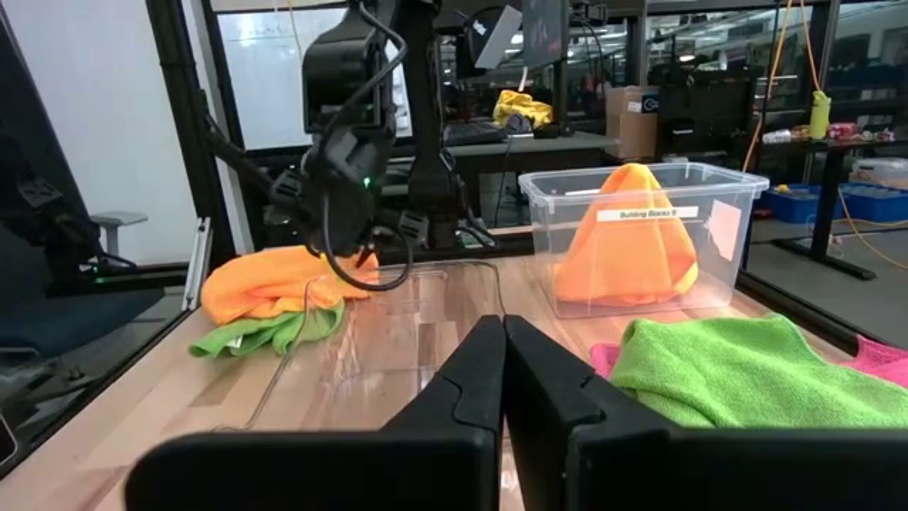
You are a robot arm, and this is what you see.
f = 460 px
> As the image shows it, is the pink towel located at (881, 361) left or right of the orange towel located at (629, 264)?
Right
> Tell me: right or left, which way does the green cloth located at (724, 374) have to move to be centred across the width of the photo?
Left
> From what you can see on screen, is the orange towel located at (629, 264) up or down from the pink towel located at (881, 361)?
Up
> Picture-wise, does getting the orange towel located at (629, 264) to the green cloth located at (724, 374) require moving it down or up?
Down
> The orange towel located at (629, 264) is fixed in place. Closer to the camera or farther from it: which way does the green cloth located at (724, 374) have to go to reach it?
Farther
